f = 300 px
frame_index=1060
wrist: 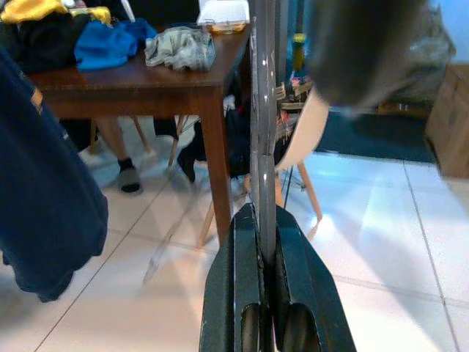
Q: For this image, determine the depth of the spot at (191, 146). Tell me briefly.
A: It's 90.3 centimetres away.
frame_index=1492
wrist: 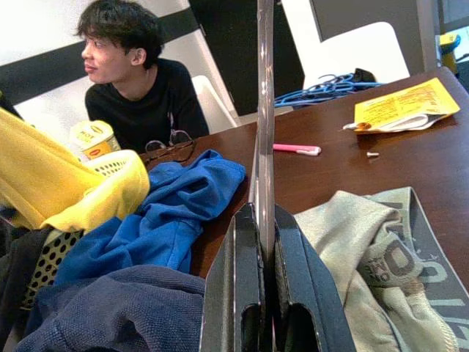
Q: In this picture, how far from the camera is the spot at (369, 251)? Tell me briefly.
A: The spot at (369, 251) sits about 18.7 centimetres away.
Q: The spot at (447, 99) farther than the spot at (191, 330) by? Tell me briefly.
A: Depth difference is 20.3 centimetres.
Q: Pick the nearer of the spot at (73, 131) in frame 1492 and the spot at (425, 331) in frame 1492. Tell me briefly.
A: The nearer one is the spot at (425, 331) in frame 1492.
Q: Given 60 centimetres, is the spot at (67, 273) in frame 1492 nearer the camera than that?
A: yes
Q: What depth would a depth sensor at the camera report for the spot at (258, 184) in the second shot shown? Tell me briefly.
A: Approximately 9.0 centimetres.
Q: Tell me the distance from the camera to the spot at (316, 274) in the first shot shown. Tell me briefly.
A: The depth is 7.2 centimetres.
